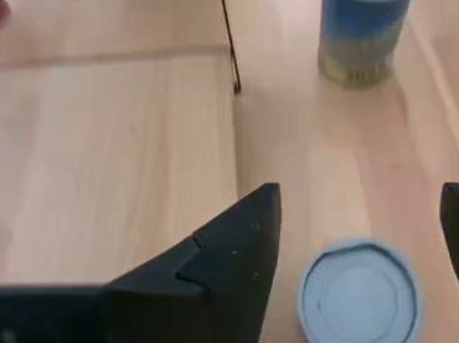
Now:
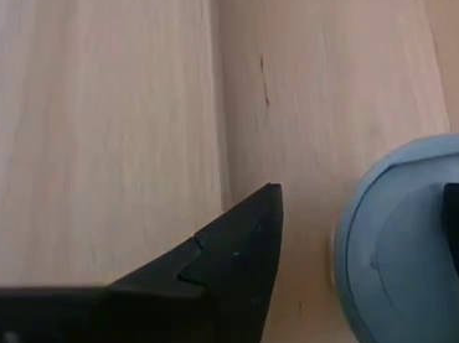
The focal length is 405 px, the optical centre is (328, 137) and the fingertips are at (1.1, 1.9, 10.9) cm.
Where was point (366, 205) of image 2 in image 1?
[313, 275]
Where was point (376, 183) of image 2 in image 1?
[318, 264]
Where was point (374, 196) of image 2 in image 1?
[317, 271]
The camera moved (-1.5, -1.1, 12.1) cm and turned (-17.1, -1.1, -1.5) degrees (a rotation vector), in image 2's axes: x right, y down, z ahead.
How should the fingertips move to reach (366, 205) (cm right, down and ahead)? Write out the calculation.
Same point in image 1: (313, 275)
Lens distortion: small
With the camera's turn undone = (313, 275) rotated by (17.1, 1.1, 1.5) degrees = (320, 149)
Parallax in y = 149 − 205 = -56 px
Pixels from centre = 149 − 137 = 12 px
Depth = (focal length × move down − pixels from centre × move ahead) ÷ parallax = (405 × (-1.1) − 12 × 12.1) ÷ (-56) = (-445.5 − 145.2) ÷ (-56) = -590.7 ÷ (-56) = 10.5 cm
Right of the camera = (x − centre x) × depth ÷ focal length = (366 − 328) × 10.5 ÷ 405 = 1.0 cm
Down from the camera = (y − centre y) × depth ÷ focal length = (205 − 137) × 10.5 ÷ 405 = 1.8 cm
From the fingertips = (right, down, depth) − fingertips = (1.0, 1.8, 10.5) − (1.1, 1.9, 10.9) = (-0.1, -0.1, -0.4) cm
Between the fingers? yes
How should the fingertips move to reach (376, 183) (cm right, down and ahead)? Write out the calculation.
Same point in image 1: (318, 264)
Lens distortion: small
With the camera's turn undone = (318, 264) rotated by (17.1, 1.1, 1.5) degrees = (324, 139)
Parallax in x = 324 − 376 = -52 px
Pixels from centre = 324 − 328 = -4 px
Depth = (focal length × move right − pixels from centre × move ahead) ÷ parallax = (405 × (-1.5) − (-4) × 12.1) ÷ (-52) = (-607.5 − (-48.4)) ÷ (-52) = -559.1 ÷ (-52) = 10.8 cm
Right of the camera = (x − centre x) × depth ÷ focal length = (376 − 328) × 10.8 ÷ 405 = 1.3 cm
Down from the camera = (y − centre y) × depth ÷ focal length = (183 − 137) × 10.8 ÷ 405 = 1.2 cm
From the fingertips = (right, down, depth) − fingertips = (1.3, 1.2, 10.8) − (1.1, 1.9, 10.9) = (0.2, -0.7, -0.1) cm
Between the fingers? yes
